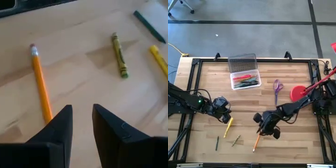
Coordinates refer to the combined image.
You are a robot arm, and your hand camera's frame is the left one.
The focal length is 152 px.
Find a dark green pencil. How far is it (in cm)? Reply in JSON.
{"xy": [150, 27], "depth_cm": 29.7}
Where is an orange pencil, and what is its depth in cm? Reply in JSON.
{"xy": [39, 80], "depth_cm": 17.3}
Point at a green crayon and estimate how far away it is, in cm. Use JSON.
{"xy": [119, 55], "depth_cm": 23.1}
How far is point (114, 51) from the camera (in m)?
0.24
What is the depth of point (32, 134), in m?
0.15
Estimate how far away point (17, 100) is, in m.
0.16
